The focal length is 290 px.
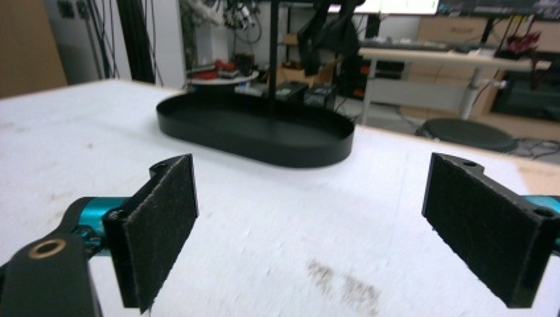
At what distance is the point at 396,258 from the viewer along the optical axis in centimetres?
21.7

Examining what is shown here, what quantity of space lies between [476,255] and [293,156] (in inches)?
9.86

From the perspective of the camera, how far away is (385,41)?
5.135 ft

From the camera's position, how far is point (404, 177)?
323 mm

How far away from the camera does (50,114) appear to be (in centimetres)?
46.8

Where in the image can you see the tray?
(258,132)

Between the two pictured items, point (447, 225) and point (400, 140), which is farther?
point (400, 140)

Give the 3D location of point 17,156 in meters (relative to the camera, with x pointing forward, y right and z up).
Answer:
(0.338, -0.310, 0.002)

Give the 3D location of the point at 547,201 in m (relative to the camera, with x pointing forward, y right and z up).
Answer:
(0.073, 0.069, -0.011)

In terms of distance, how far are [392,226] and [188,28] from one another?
10.484 ft

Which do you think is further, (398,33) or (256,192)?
(398,33)

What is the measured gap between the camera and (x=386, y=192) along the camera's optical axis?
0.295 meters

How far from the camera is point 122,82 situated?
2.168 feet

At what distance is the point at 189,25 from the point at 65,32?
1210mm

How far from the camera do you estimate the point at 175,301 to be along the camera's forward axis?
179mm

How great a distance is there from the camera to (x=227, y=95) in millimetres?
506

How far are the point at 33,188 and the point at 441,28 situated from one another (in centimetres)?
260.6

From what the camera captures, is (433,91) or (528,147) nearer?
(433,91)
